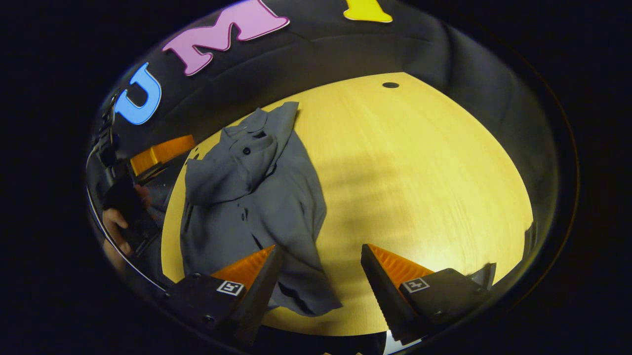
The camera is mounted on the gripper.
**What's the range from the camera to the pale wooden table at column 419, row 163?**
211 millimetres

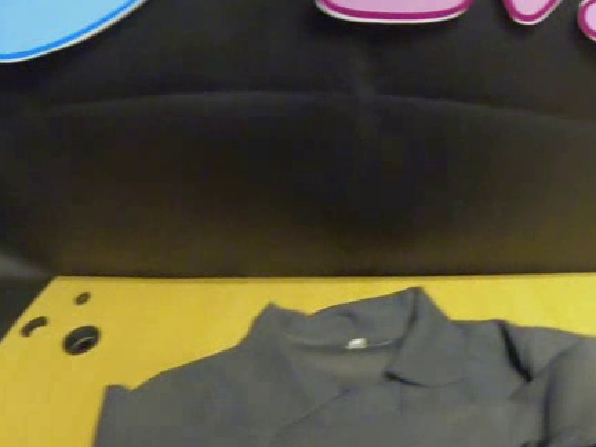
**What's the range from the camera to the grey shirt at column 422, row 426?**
285 millimetres

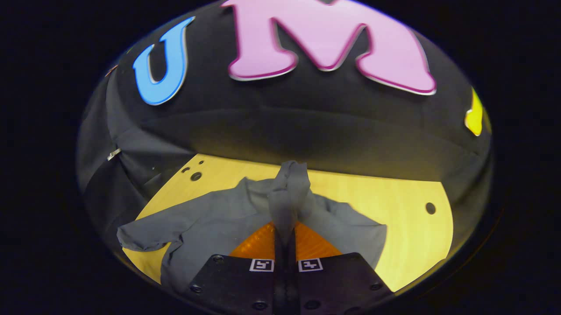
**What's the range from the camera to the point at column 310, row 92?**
208 millimetres

